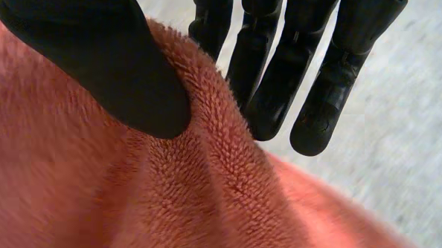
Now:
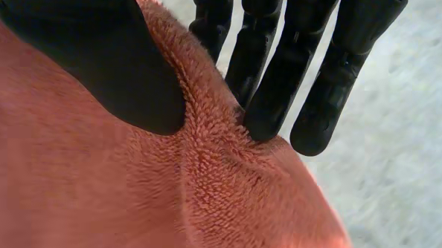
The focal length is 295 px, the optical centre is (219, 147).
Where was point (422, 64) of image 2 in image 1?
[398, 47]
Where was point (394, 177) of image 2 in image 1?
[383, 159]
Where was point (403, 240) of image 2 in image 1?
[398, 218]
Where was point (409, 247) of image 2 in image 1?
[404, 224]
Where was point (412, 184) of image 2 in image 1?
[401, 163]
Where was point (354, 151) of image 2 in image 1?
[342, 138]
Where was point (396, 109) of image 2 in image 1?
[378, 93]
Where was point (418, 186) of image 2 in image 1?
[406, 164]
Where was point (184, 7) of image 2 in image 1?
[166, 20]
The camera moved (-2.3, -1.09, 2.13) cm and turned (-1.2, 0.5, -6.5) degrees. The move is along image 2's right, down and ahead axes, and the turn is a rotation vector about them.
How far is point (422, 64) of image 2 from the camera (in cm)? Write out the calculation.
Match in image 1: (398, 47)
Lens distortion: small
Corrected for the turn = (398, 47) rotated by (1.2, -0.5, 6.5) degrees = (406, 61)
Parallax in x = 406 - 422 = -16 px
Pixels from centre = 406 - 219 = 187 px
Depth = (focal length * move right - pixels from centre * move ahead) / parallax = (295 * (-2.3) - 187 * 2.13) / (-16) = (-678.5 - 398.31) / (-16) = -1076.81 / (-16) = 67.3 cm
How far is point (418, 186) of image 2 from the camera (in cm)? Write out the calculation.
Match in image 1: (406, 164)
Lens distortion: small
Corrected for the turn = (406, 164) rotated by (1.2, -0.5, 6.5) degrees = (399, 179)
Parallax in x = 399 - 418 = -19 px
Pixels from centre = 399 - 219 = 180 px
Depth = (focal length * move right - pixels from centre * move ahead) / parallax = (295 * (-2.3) - 180 * 2.13) / (-19) = (-678.5 - 383.4) / (-19) = -1061.9 / (-19) = 55.9 cm
